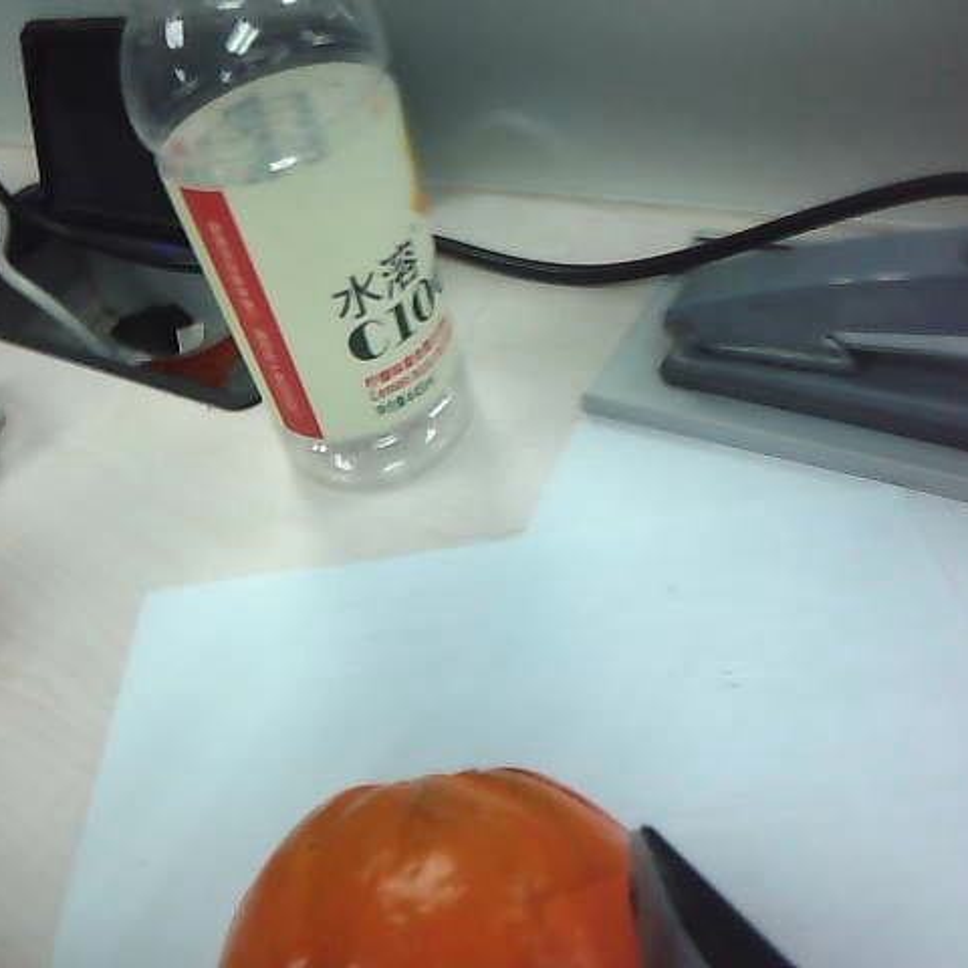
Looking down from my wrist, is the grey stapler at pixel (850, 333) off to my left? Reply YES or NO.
NO.
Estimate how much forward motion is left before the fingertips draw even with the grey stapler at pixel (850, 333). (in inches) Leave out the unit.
6.3
